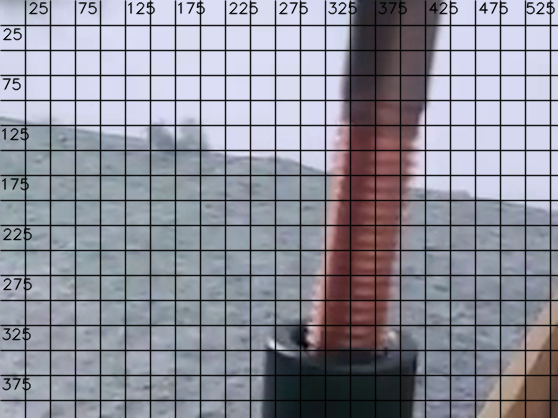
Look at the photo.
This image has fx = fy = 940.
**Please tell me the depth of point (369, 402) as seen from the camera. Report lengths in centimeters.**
The camera is 10.7 centimetres from point (369, 402).

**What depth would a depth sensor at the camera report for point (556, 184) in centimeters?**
The depth is 46.6 centimetres.

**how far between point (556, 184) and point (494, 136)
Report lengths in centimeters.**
4.0 centimetres

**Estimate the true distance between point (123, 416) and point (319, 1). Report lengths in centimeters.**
27.3 centimetres or so.

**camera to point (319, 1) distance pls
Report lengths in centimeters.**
Close to 50.6 centimetres.

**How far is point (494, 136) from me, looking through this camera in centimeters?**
It's 47.7 centimetres away.

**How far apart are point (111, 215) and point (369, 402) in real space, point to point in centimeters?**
Around 38.1 centimetres.

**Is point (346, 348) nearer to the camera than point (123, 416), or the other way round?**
Point (346, 348) is in front.

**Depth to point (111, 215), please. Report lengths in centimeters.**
47.6 centimetres from the camera.

